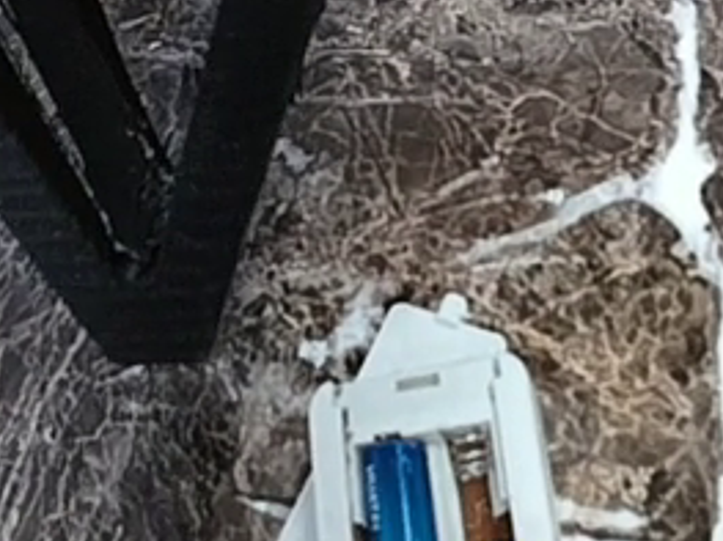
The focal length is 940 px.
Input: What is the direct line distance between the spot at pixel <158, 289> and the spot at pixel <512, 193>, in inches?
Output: Around 3.3 inches.
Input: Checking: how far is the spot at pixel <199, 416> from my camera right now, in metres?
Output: Around 0.181 metres.
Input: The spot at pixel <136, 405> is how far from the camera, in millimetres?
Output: Around 186 millimetres.
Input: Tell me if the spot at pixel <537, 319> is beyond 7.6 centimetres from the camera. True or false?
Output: True.
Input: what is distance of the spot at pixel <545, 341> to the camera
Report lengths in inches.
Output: Around 6.5 inches.
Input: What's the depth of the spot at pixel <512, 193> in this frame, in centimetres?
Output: Around 18.1 centimetres.
